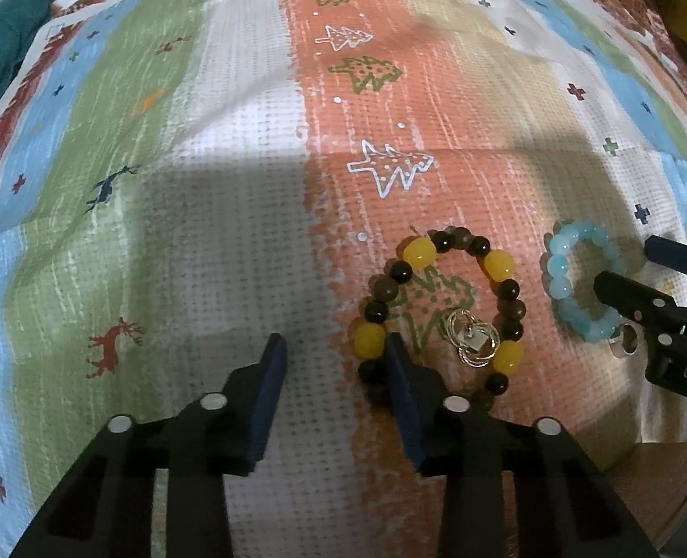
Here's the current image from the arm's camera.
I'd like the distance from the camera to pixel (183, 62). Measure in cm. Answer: 17.2
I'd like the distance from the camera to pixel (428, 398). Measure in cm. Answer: 8.4
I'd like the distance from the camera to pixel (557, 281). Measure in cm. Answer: 13.3
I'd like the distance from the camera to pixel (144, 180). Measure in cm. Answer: 12.8
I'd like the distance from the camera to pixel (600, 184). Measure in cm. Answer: 15.6
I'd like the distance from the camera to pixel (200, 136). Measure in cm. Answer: 13.7
